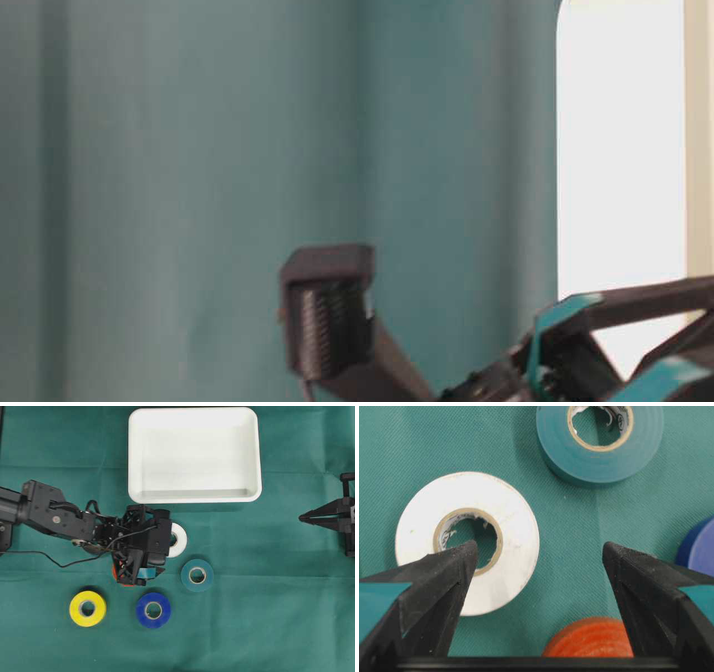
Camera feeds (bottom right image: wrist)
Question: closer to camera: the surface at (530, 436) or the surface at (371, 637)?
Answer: surface at (371, 637)

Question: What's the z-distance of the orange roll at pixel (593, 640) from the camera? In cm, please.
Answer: 18.6

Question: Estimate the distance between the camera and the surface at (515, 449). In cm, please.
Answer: 21.1

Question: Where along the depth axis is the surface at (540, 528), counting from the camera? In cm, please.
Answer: 20.8

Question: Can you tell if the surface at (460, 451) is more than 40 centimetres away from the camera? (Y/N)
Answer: N

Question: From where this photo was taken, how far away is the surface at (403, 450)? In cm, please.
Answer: 20.8

